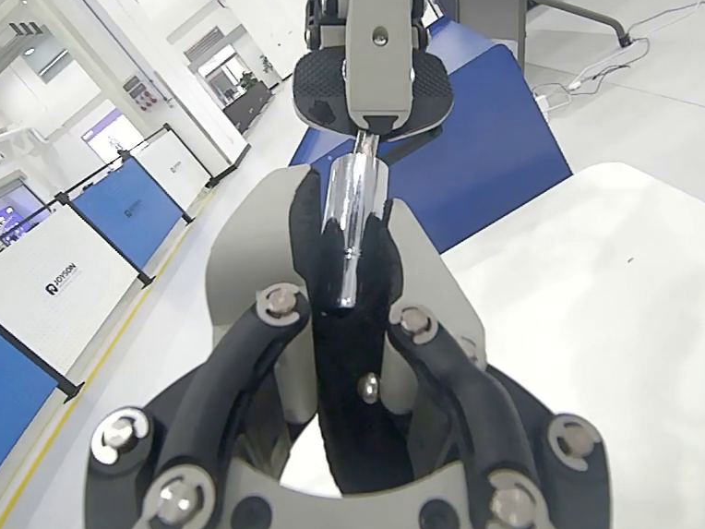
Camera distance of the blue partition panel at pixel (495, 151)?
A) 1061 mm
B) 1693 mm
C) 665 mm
C) 665 mm
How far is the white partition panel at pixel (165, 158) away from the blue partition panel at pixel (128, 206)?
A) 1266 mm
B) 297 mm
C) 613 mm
A) 1266 mm
